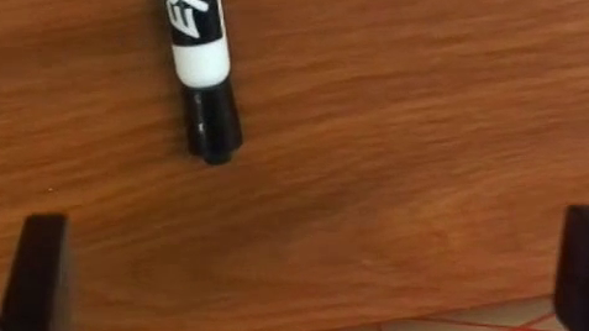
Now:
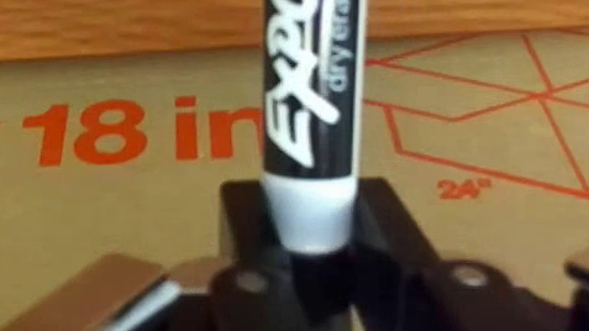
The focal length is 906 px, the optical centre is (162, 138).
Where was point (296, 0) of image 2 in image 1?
moved
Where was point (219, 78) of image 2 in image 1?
out of view
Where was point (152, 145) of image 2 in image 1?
out of view
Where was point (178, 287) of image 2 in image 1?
on the gripper
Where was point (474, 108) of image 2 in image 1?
out of view
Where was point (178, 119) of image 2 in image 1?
out of view
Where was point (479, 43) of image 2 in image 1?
out of view
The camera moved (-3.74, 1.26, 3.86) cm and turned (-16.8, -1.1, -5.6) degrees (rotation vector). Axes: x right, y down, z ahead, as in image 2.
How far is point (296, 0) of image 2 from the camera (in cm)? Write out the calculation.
Same point in image 1: it moved, so can't triangulate
Depth by eye ≈ 14.1 cm
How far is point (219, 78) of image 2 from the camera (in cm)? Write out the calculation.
Same point in image 1: out of view, so can't triangulate
Depth by eye ≈ 29.9 cm
